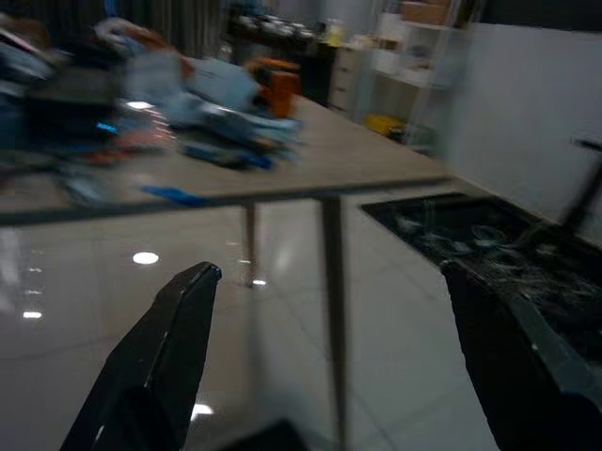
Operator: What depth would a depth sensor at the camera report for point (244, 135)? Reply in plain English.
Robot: Somewhere near 20.8 inches.
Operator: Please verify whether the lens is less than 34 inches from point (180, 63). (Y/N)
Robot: Y.
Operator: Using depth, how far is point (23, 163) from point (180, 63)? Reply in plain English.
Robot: That's roughly 13.0 inches.
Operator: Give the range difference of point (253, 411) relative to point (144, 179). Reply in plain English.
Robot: 20.1 inches farther.
